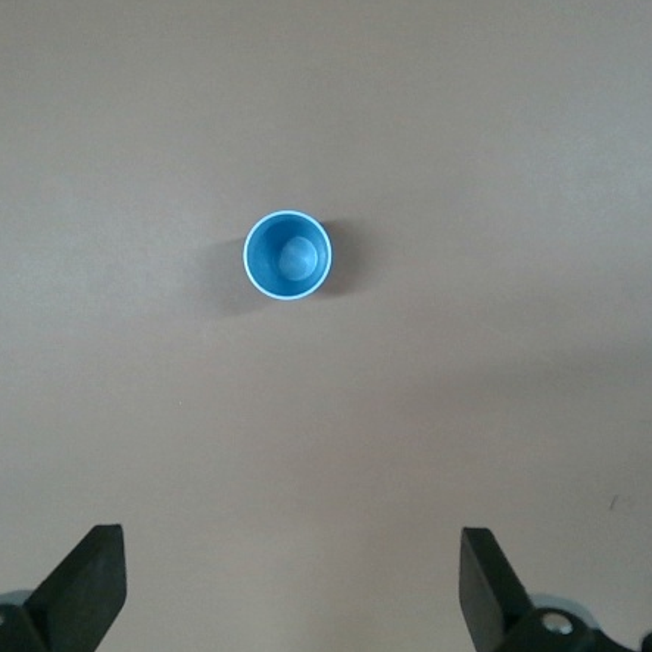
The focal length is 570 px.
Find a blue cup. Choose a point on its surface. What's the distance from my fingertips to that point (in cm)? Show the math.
Where the fingertips would meet: pixel (292, 562), depth ~ 16.4 cm
Blue cup: pixel (286, 255), depth ~ 58.3 cm
Forward = object depth - fingertip depth = 58.3 - 16.4 = 41.9 cm
Right of the fingertips ~ -3.3 cm
Down from the fingertips ~ -15.5 cm
Total distance = sqrt(forward**2 + right**2 + down**2) = sqrt(41.9**2 + (-3.3)**2 + (-15.5)**2) = 44.8 cm
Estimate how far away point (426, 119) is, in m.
0.589
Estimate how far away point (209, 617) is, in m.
0.654
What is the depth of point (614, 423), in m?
0.626
